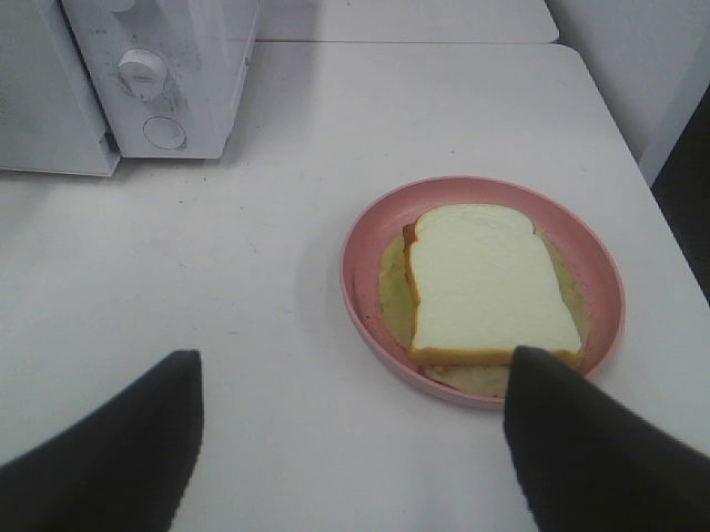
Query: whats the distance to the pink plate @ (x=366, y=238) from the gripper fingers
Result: 33.6 cm
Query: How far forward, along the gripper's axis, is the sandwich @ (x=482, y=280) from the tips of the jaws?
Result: 24.6 cm
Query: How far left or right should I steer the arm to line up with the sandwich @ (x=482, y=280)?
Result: 9.3 cm right
